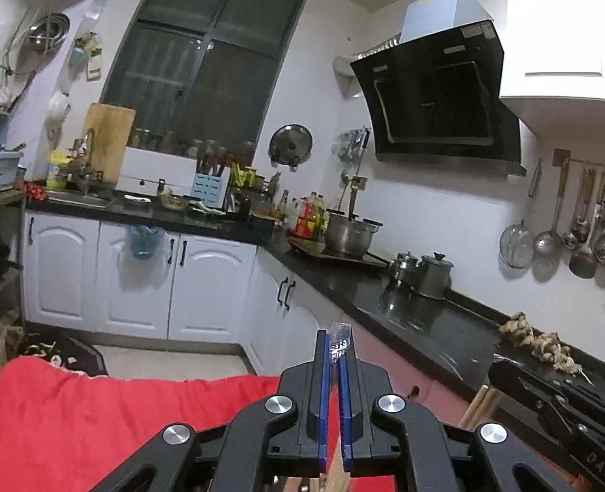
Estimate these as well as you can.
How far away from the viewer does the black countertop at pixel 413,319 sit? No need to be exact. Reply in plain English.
Close to 35 inches.
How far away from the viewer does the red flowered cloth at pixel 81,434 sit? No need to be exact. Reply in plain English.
Close to 14 inches.
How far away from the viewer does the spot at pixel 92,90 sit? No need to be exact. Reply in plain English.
Close to 61 inches.
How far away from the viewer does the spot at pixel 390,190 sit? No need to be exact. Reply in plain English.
Close to 67 inches.
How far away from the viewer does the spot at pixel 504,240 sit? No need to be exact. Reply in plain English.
Close to 40 inches.
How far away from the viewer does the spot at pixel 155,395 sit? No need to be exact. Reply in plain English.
Close to 21 inches.
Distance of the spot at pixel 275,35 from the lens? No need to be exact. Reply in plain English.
Maybe 81 inches.
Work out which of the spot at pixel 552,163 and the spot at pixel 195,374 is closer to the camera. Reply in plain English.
Should be the spot at pixel 552,163.
